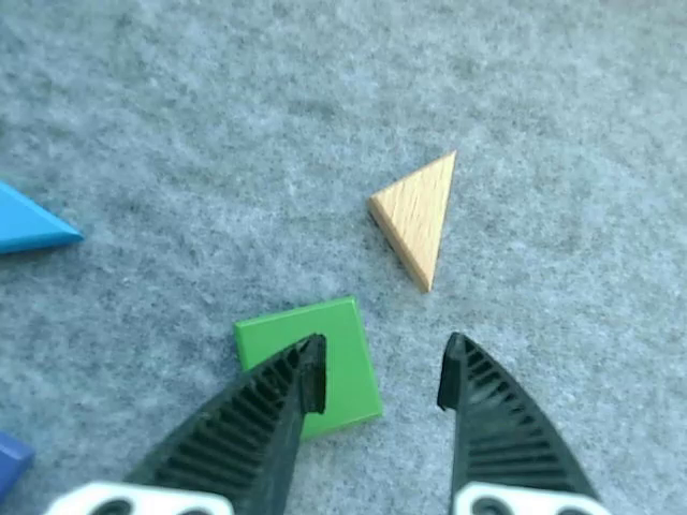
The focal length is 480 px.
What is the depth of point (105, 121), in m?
0.145
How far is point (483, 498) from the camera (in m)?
0.071
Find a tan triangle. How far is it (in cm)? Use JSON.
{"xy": [409, 209], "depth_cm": 15.0}
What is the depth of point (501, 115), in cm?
17.6
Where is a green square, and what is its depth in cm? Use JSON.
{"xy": [354, 401], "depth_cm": 13.6}
